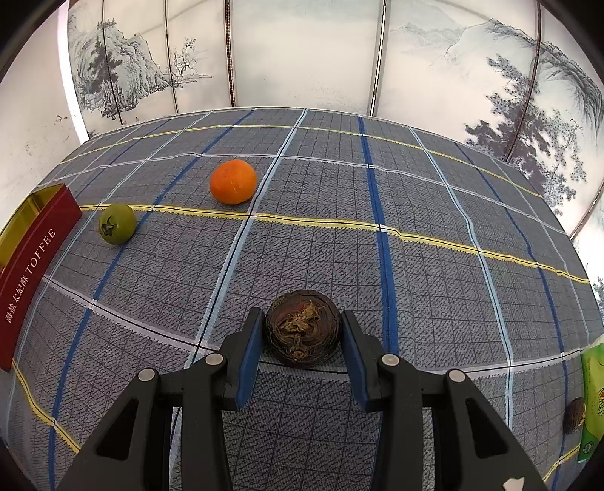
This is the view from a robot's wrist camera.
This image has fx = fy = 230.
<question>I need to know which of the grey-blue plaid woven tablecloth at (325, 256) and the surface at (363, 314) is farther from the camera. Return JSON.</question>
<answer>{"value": "grey-blue plaid woven tablecloth at (325, 256)"}</answer>
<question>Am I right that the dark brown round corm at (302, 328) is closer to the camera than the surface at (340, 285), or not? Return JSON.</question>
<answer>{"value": true}</answer>
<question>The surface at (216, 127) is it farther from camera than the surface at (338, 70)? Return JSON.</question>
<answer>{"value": false}</answer>
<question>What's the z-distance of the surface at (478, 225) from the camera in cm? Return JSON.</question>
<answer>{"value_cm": 19.1}</answer>
